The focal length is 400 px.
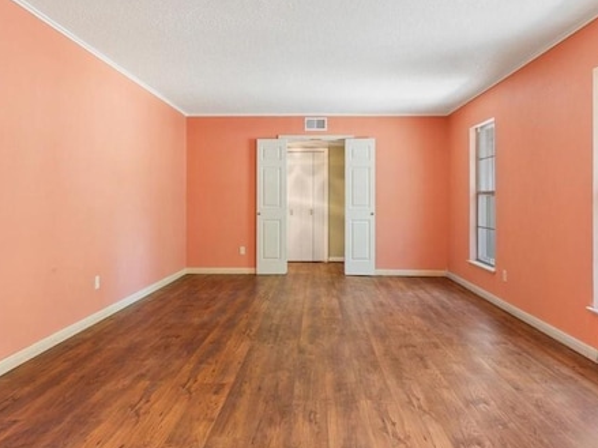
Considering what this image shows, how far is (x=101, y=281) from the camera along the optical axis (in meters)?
3.85

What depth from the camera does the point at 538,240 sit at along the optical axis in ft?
11.4

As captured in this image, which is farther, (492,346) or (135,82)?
(135,82)

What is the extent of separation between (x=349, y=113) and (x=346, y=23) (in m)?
3.06

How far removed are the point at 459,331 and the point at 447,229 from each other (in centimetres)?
283

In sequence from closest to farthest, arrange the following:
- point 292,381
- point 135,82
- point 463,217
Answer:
1. point 292,381
2. point 135,82
3. point 463,217

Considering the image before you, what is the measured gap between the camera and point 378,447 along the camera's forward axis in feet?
6.12

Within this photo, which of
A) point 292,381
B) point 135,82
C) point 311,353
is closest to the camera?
point 292,381

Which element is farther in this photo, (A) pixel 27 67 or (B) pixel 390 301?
(B) pixel 390 301

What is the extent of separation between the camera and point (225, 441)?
6.35 feet

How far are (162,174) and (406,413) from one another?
4288mm

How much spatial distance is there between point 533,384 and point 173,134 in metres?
5.09

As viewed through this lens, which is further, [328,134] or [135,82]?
[328,134]

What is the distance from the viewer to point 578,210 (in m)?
2.93

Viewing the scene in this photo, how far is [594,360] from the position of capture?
109 inches

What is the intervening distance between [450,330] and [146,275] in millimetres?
3442

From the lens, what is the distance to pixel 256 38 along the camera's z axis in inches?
125

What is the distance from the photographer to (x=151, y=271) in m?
5.00

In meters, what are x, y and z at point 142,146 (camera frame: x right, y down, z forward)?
(-1.83, -0.92, 4.66)

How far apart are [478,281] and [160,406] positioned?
156 inches

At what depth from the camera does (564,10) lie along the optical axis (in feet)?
8.57

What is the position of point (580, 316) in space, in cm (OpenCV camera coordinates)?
(211, 69, 292)

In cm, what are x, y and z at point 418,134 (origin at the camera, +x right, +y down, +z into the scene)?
(186, -140, 597)
